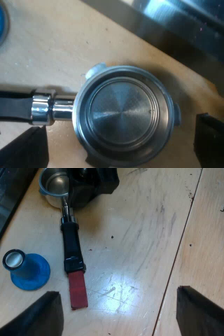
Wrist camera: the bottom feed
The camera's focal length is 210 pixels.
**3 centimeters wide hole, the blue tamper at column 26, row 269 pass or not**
No.

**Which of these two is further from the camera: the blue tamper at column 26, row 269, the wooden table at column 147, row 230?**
The farther one is the wooden table.

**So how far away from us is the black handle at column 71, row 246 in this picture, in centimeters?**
Maybe 29 centimeters.

